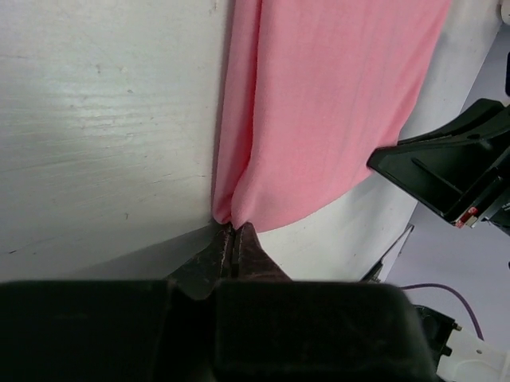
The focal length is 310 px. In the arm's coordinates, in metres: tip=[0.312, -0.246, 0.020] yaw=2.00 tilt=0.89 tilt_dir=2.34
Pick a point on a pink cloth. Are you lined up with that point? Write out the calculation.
Pink cloth: at (327, 73)
Going straight down, the gripper lands at: (229, 224)
Gap right in the picture ≈ 0.046 m
Gap up in the picture ≈ 0.065 m
Picture right, in the arm's axes = (cos(yaw), sin(yaw)) = (cos(2.00), sin(2.00)) = (-0.416, 0.909)
Picture up, in the arm's axes = (-sin(yaw), cos(yaw)) = (-0.909, -0.416)
Move = gap right × picture right + gap up × picture up = 0.046 × (-0.416, 0.909) + 0.065 × (-0.909, -0.416) = (-0.078, 0.015) m
Target = tip + move = (0.312, -0.246) + (-0.078, 0.015) = (0.234, -0.231) m
Distance to move = √((-0.078)² + 0.015²) = 0.079 m
Lined up (within 0.02 m)? 0.079 ≥ 0.02, so no
